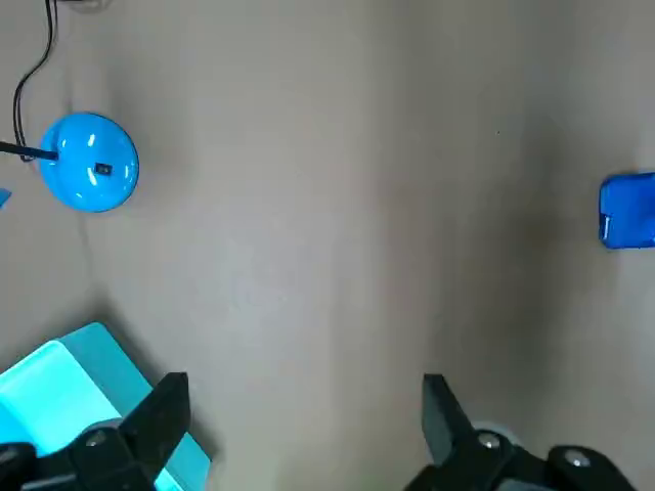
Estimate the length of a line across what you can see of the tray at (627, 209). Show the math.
Actual size ≈ 11.0 cm
Opposite edges: (626, 173), (626, 249)
Size in the image = 249 - 173 = 76 px
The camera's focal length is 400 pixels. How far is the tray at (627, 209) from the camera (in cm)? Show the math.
Distance from the camera = focal length * actual size / size in the image = 400 * 11.0 / 76 = 57.9 cm
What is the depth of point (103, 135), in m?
0.553
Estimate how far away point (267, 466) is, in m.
0.662
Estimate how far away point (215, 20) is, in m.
0.547
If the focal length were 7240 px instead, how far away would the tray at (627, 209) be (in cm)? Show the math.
Distance from the camera = focal length * actual size / size in the image = 7240 * 11.0 / 76 = 1047.9 cm
